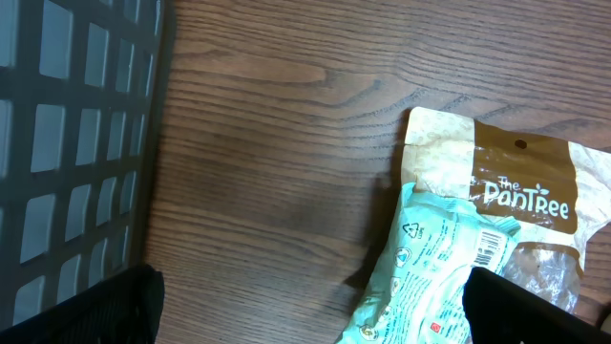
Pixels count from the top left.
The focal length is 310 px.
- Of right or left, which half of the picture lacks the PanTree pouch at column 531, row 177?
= left
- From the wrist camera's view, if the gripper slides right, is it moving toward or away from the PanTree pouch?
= toward
